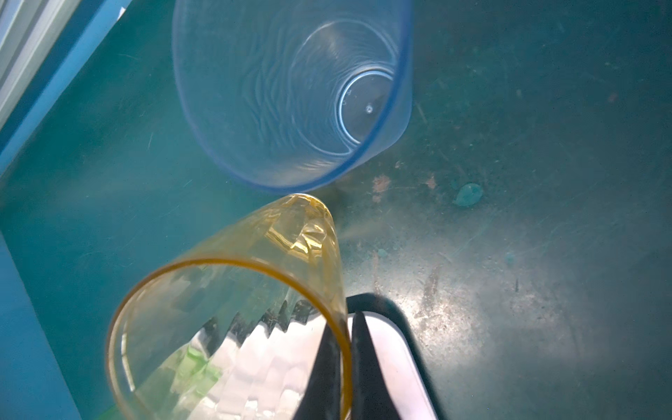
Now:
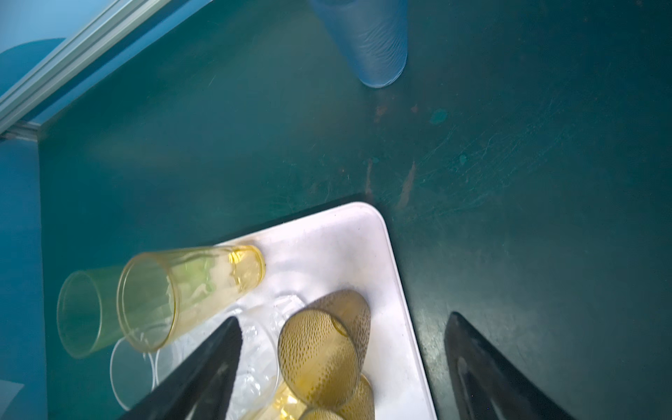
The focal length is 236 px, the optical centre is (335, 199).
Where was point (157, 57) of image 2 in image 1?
[77, 109]
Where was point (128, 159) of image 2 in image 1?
[88, 238]
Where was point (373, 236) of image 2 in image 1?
[391, 347]
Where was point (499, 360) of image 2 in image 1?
on the gripper
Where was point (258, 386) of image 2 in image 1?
out of view
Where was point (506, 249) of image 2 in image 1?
[577, 378]
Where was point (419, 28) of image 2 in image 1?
[428, 49]
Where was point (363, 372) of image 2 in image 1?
out of view
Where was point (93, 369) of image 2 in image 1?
out of view
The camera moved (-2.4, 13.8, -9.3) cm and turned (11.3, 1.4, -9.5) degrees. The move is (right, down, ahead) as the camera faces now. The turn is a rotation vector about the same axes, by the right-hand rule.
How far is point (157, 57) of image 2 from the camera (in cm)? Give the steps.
In image 1: (77, 109)
Lens distortion: small, but non-square pixels can throw off triangulation
Depth by eye ≈ 44.8 cm
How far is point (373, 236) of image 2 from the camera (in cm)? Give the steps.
In image 1: (391, 347)
Lens distortion: small, but non-square pixels can throw off triangulation
Depth by eye ≈ 28.7 cm
